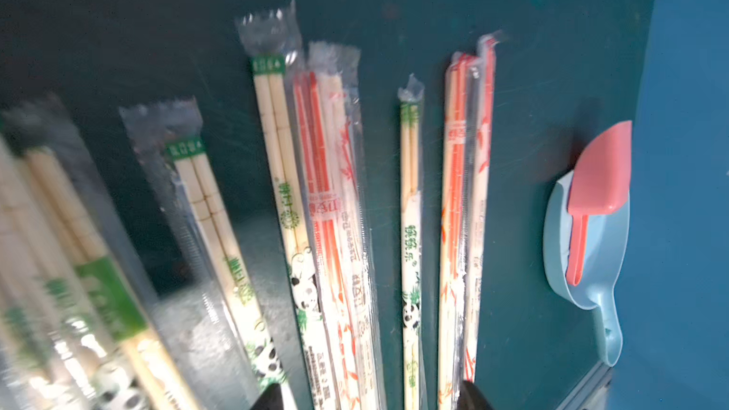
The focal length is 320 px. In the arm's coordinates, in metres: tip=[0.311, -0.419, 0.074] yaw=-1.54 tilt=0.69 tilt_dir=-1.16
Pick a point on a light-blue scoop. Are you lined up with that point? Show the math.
Light-blue scoop: pixel (590, 295)
Going straight down, the gripper lands at: (291, 292)
Offset right in the image ≈ 0.300 m
Offset up in the image ≈ -0.093 m
Image right, in the arm's axes = (cos(yaw), sin(yaw)) = (cos(-1.54), sin(-1.54)) = (0.031, -1.000)
Image up, in the arm's axes = (-sin(yaw), cos(yaw)) = (1.000, 0.031)
Move = offset right × image right + offset up × image up = 0.300 × (0.031, -1.000) + (-0.093) × (1.000, 0.031) = (-0.084, -0.303) m
Target = tip + move = (0.311, -0.419) + (-0.084, -0.303) = (0.227, -0.722) m
Length of the move = √((-0.084)² + (-0.303)²) = 0.314 m
Lined up (within 0.02 m)? 0.314 ≥ 0.02, so no
